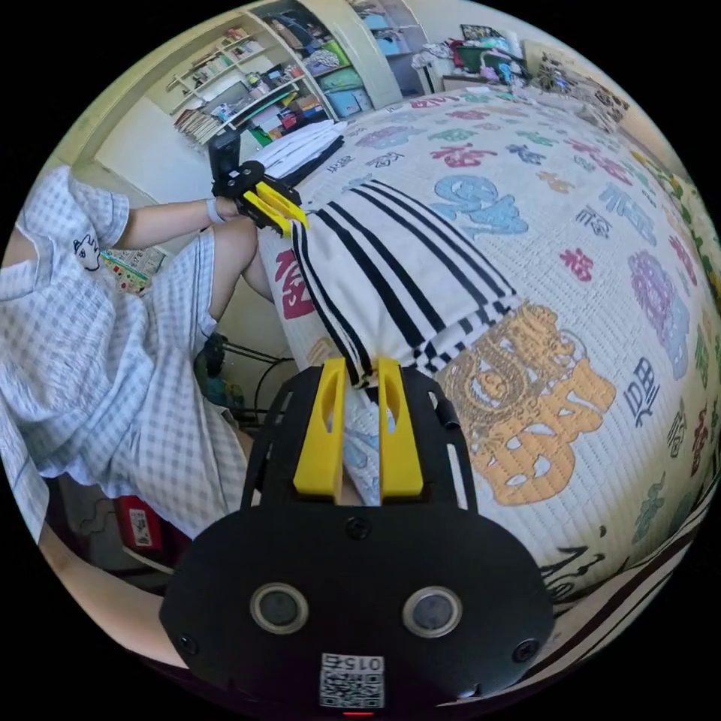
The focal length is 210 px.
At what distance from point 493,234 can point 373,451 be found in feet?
1.015

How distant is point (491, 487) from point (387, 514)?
185 mm

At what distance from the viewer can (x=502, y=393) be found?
0.184 meters

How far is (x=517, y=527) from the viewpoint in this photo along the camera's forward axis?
0.467ft

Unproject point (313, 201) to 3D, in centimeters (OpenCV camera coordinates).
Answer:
(-11.2, -37.6, 38.1)

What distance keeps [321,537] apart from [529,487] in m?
0.219

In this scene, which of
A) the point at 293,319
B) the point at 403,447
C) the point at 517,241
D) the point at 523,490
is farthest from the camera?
the point at 293,319

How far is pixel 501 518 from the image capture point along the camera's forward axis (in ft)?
0.498

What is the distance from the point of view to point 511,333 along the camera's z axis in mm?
189

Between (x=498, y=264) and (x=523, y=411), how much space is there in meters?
0.171

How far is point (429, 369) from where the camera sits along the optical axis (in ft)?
0.649

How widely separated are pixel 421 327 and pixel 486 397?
0.315 ft

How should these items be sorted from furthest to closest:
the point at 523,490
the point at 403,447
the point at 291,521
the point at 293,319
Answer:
1. the point at 293,319
2. the point at 523,490
3. the point at 403,447
4. the point at 291,521

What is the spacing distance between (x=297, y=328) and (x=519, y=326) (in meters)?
0.297

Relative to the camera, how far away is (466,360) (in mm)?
203

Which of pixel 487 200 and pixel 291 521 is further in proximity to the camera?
pixel 487 200

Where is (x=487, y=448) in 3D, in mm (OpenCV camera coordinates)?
(121, 78, 177)

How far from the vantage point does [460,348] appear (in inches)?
7.73

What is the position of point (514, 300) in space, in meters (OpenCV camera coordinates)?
(0.169, -0.076, 0.192)

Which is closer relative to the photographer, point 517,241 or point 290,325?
point 517,241

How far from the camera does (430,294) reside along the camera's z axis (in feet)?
0.635

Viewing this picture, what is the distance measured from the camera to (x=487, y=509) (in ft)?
0.525
